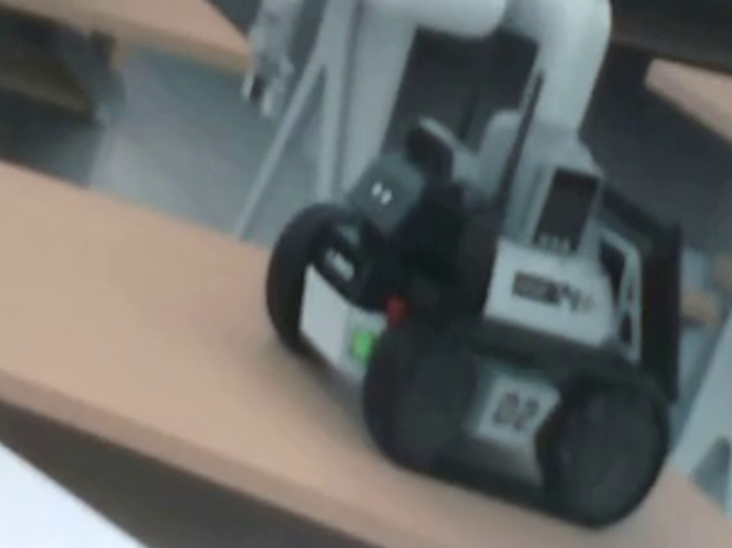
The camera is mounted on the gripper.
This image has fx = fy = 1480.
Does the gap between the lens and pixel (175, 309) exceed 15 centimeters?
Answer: Yes.
